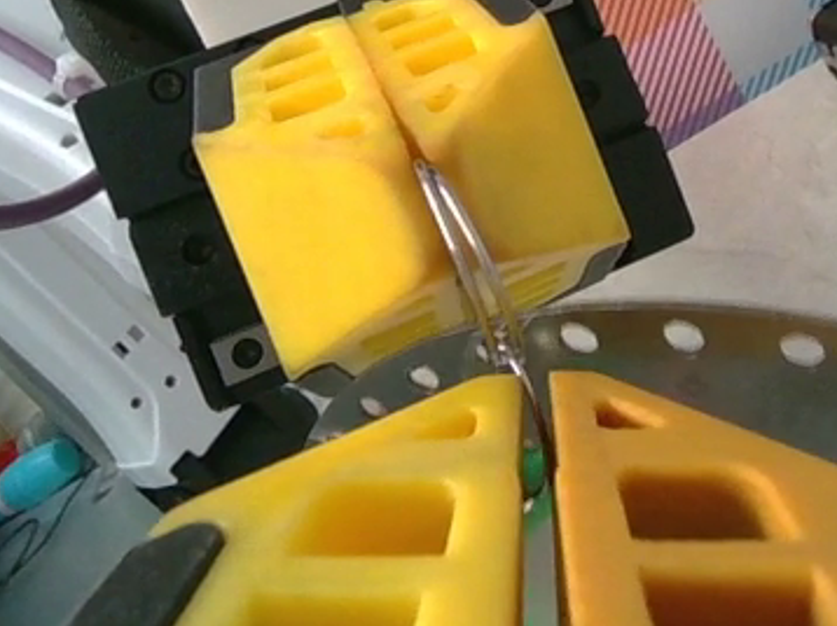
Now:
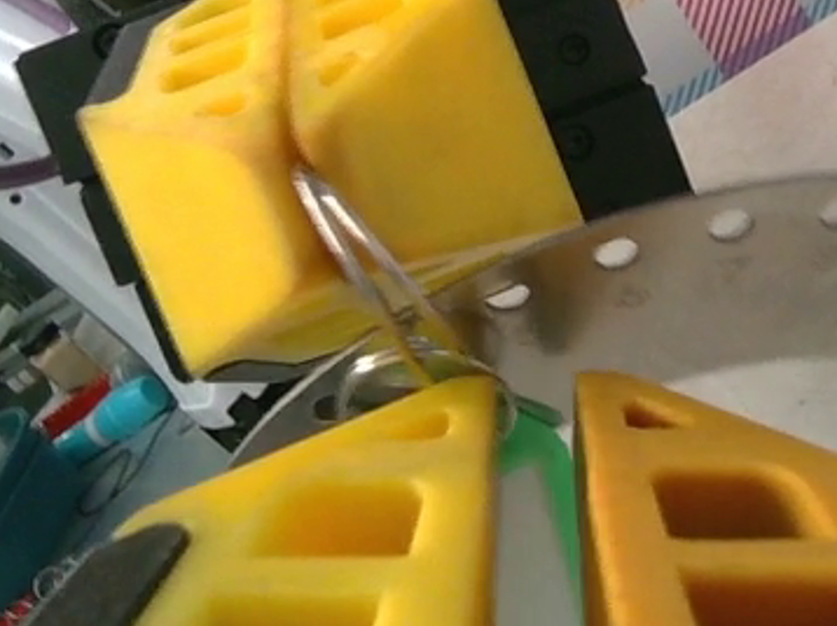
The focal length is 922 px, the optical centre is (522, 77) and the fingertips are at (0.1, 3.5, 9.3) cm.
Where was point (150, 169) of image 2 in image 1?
[272, 186]
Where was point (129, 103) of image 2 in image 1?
[240, 131]
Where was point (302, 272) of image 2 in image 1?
[429, 266]
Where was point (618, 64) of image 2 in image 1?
[624, 108]
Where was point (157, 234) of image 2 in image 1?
[268, 245]
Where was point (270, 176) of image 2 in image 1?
[402, 185]
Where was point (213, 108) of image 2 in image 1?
[336, 131]
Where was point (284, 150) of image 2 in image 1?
[411, 164]
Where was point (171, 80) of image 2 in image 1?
[275, 111]
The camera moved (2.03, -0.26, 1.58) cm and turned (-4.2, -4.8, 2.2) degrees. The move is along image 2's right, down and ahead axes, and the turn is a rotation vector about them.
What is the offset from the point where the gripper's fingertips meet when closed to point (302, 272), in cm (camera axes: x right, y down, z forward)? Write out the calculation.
Match in image 1: (429, 266)
Lens distortion: small
With the camera's turn undone = (429, 266) rotated by (4.2, 4.8, -2.2) degrees = (513, 198)
Disparity in x = 513 − 302 = 211 px
Pixels from centre = 513 − 522 = -9 px
Depth = (focal length × move right − pixels from centre × move ahead) ÷ disparity = (922 × 2.03 − (-9) × 1.58) ÷ 211 = (1871.66 − (-14.22)) ÷ 211 = 1885.88 ÷ 211 = 8.9 cm
Right of the camera = (x − centre x) × depth ÷ focal length = (302 − 522) × 8.9 ÷ 922 = -2.1 cm
Down from the camera = (y − centre y) × depth ÷ focal length = (272 − 77) × 8.9 ÷ 922 = 1.9 cm
From the fingertips = (right, down, depth) − fingertips = (-2.1, 1.9, 8.9) − (0.1, 3.5, 9.3) = (-2.2, -1.6, -0.4) cm
Between the fingers? maybe
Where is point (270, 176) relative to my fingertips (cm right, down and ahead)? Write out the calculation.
Match in image 1: (402, 185)
Lens distortion: small
With the camera's turn undone = (402, 185) rotated by (4.2, 4.8, -2.2) degrees = (483, 119)
Disparity in x = 483 − 270 = 213 px
Pixels from centre = 483 − 522 = -39 px
Depth = (focal length × move right − pixels from centre × move ahead) ÷ disparity = (922 × 2.03 − (-39) × 1.58) ÷ 213 = (1871.66 − (-61.62)) ÷ 213 = 1933.28 ÷ 213 = 9.1 cm
Right of the camera = (x − centre x) × depth ÷ focal length = (270 − 522) × 9.1 ÷ 922 = -2.5 cm
Down from the camera = (y − centre y) × depth ÷ focal length = (176 − 77) × 9.1 ÷ 922 = 1.0 cm
From the fingertips = (right, down, depth) − fingertips = (-2.5, 1.0, 9.1) − (0.1, 3.5, 9.3) = (-2.6, -2.5, -0.2) cm
Between the fingers? no
